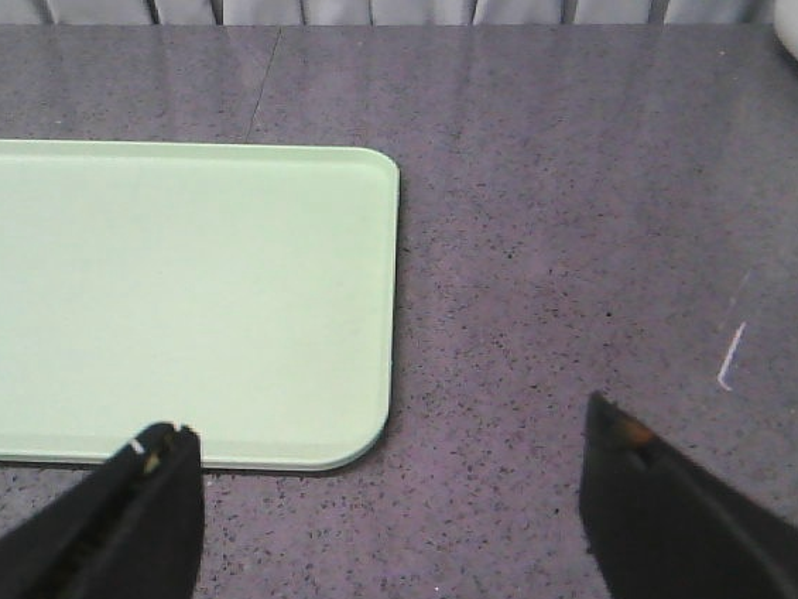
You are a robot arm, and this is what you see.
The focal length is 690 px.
> Side of the tray at 117,286 with respect to the end effector: left or right?
Left
> How far is the tray at 117,286 from where the picture was taken, in metres?
0.406 m
